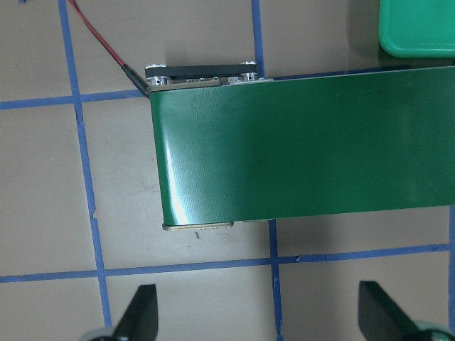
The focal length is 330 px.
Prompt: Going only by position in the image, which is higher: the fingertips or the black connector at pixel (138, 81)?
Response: The black connector at pixel (138, 81)

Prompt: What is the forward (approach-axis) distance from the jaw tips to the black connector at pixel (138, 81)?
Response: 0.271 meters

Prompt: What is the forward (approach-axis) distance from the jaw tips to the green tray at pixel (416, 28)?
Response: 0.268 meters

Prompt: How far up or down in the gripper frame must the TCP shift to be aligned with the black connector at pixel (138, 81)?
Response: 0.142 meters up

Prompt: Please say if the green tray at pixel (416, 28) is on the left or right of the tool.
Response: Right

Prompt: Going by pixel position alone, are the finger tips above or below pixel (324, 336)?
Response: Above

